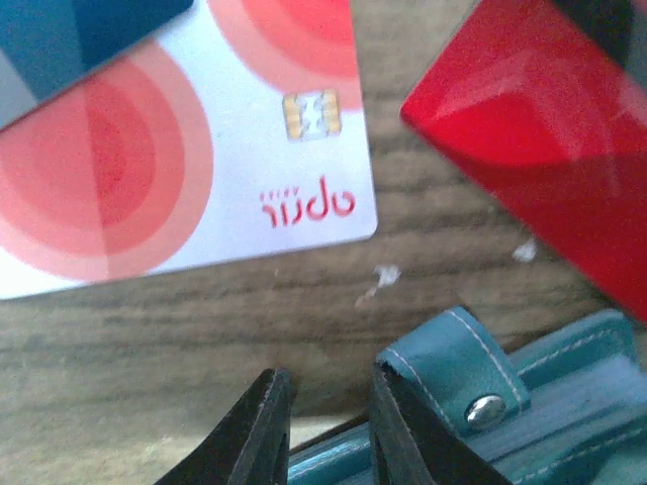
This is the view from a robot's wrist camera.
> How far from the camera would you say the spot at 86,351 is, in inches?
3.6 inches
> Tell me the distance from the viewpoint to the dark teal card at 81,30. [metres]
0.074 metres
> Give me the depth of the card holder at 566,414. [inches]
3.5 inches
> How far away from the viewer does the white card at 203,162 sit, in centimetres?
8.2 centimetres
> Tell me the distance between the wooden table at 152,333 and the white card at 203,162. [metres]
0.041 metres
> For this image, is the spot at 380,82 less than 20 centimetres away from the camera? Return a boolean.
True
